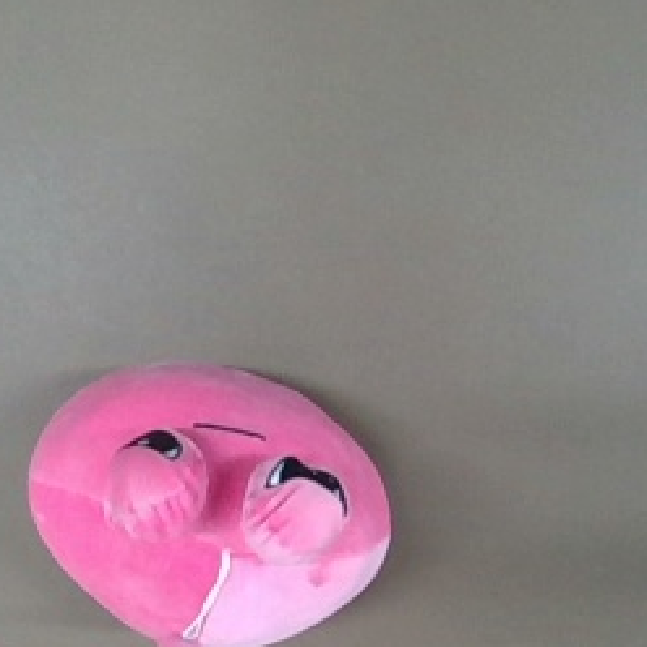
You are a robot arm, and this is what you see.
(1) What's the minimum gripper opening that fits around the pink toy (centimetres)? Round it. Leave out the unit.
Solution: 17
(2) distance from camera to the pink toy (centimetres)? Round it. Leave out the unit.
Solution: 44
